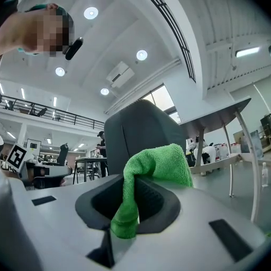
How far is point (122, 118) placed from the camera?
371 millimetres

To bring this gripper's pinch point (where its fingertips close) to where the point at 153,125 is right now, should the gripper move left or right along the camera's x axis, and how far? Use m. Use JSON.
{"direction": "right", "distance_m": 0.082}

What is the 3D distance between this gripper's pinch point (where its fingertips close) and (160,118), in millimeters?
247

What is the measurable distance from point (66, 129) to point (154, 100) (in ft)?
17.211

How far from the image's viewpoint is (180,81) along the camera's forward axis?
3.277 meters

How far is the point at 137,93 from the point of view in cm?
481.4

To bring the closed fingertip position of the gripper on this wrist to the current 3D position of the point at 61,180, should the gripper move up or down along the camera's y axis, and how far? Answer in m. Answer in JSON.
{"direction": "down", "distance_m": 0.088}

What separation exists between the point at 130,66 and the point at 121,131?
5251 millimetres

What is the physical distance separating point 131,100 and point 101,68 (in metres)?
2.839

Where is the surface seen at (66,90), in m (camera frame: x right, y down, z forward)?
(-4.630, -3.109, 3.855)

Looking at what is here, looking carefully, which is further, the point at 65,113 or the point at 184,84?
the point at 65,113

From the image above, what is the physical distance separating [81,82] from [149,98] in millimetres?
4762

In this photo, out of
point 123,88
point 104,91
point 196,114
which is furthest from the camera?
point 123,88

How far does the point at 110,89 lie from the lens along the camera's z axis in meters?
4.814

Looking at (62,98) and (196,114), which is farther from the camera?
(62,98)

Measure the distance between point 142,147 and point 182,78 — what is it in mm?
4699

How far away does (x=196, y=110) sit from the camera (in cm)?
278.1

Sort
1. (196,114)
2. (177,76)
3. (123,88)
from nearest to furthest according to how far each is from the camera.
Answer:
(196,114) → (177,76) → (123,88)

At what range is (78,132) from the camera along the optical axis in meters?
3.934

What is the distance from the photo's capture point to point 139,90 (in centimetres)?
471.2

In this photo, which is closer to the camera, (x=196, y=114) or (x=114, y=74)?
(x=196, y=114)

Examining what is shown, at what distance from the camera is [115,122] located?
1.302ft

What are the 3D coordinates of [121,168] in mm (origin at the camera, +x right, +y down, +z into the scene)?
(-71, 162, 376)

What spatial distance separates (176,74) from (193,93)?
1.510m

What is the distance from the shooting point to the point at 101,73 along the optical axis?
409.1cm

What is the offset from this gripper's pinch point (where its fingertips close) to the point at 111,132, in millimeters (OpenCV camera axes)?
(-112, -68, 305)

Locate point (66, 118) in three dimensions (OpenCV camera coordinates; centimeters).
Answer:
(-411.3, -104.1, 374.9)
